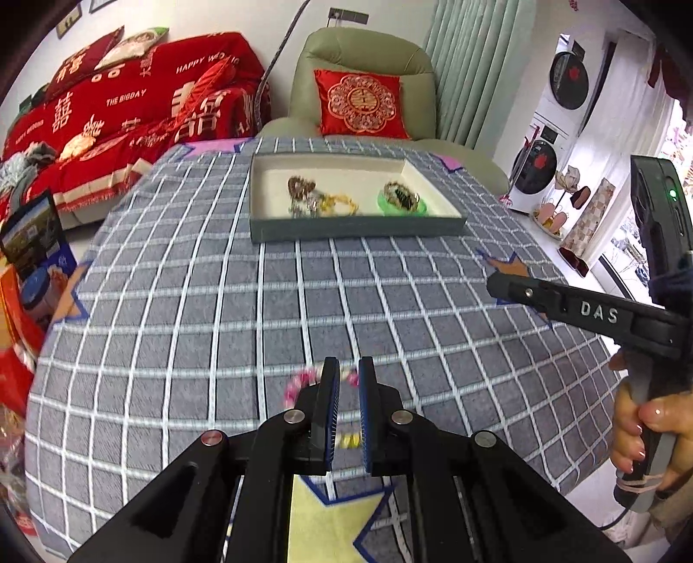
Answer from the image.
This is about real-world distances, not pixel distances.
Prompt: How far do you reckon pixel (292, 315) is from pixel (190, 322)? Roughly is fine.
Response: 4 inches.

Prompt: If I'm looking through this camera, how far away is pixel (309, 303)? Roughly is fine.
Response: 9 inches.

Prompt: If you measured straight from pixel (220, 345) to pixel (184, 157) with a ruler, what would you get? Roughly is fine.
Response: 18 inches.

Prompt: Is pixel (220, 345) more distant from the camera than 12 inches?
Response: Nope.

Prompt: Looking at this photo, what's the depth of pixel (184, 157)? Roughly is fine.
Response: 17 inches.

